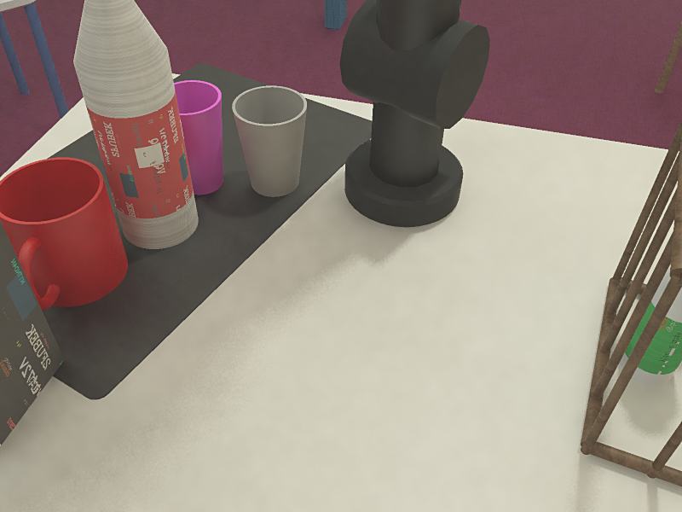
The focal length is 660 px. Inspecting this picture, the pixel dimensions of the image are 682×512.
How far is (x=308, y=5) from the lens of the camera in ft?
8.813

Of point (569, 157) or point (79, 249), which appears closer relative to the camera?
point (79, 249)

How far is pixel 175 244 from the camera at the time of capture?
65.3 centimetres

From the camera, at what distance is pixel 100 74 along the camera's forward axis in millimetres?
518

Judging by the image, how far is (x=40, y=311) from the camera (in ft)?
1.661

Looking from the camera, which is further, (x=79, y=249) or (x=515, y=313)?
(x=515, y=313)

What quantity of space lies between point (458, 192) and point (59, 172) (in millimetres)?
388

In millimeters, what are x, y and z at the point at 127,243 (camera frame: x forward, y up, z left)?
(654, 12, 212)

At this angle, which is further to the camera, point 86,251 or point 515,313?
point 515,313

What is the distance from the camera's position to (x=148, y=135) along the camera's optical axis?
56.2cm

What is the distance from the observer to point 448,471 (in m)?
0.488

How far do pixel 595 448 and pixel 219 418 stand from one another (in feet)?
0.941

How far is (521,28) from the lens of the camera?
256.5cm

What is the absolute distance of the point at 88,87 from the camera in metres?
0.532

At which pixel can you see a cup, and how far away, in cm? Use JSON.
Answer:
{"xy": [271, 141], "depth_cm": 64.9}

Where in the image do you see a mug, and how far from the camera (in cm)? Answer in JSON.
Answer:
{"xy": [69, 243], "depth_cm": 54.7}

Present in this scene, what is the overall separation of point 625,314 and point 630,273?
0.152 feet

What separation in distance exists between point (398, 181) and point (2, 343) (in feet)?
1.265

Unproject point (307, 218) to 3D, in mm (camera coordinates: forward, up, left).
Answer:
(689, 40, 35)
